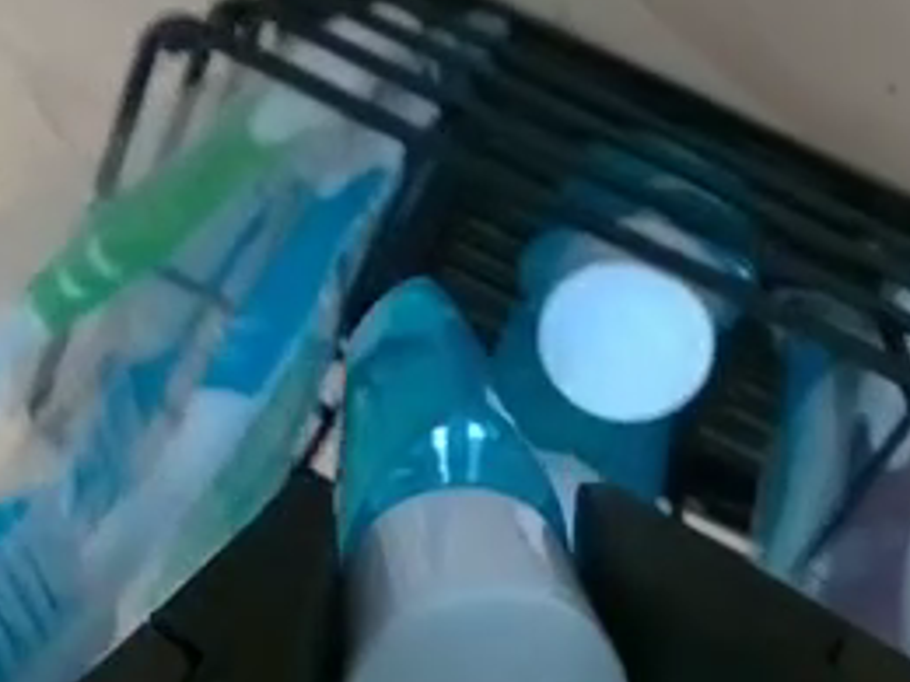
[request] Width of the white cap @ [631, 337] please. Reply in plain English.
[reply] About 23 millimeters.
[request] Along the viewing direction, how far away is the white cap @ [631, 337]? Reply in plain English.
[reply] About 145 millimeters.
